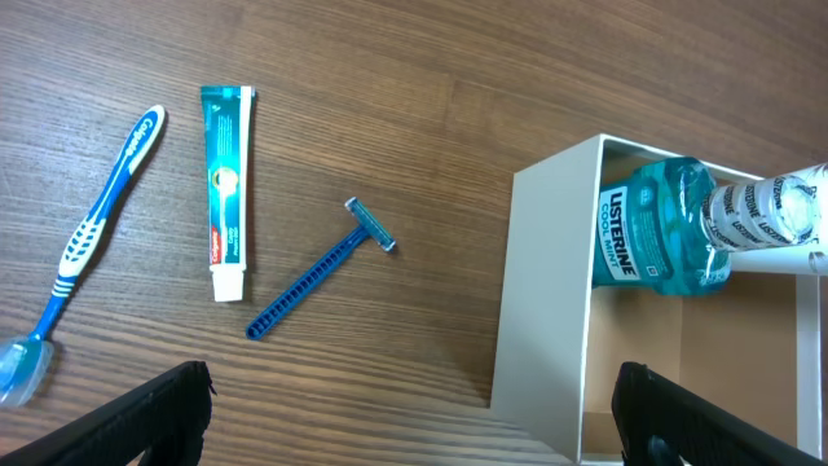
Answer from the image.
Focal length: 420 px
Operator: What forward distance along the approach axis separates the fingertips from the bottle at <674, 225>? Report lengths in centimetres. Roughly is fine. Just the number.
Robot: 13
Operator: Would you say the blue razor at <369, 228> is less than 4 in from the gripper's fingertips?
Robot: no
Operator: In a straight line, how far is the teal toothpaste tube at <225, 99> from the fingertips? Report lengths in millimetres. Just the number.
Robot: 253
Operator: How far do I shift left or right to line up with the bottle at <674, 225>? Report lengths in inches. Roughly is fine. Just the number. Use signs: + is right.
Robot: 5
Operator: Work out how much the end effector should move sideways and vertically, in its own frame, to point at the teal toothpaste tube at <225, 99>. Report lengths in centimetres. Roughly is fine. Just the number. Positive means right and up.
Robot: (-13, 3)
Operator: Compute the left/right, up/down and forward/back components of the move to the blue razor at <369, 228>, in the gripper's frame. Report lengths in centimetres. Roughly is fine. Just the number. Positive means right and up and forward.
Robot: (-3, -5, 19)
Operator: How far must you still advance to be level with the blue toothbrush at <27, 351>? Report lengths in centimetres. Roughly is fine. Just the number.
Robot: 11
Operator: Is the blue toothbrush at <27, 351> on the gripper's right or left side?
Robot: left
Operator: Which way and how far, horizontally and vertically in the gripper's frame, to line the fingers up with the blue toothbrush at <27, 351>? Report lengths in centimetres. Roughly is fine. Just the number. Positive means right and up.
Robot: (-21, -9)
